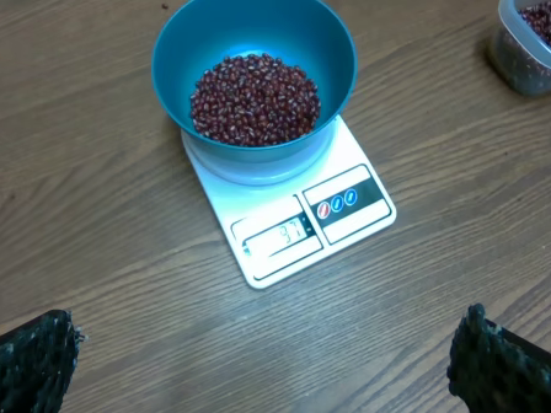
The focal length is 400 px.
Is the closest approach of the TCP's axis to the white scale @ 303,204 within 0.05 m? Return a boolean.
False

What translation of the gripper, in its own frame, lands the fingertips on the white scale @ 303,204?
Right by 3.0 cm, down by 9.9 cm, forward by 25.3 cm.

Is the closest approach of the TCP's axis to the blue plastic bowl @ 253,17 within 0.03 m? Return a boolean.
False

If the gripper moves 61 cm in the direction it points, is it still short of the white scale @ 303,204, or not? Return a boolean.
False

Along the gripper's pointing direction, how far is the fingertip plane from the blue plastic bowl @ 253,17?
Approximately 34.1 cm.

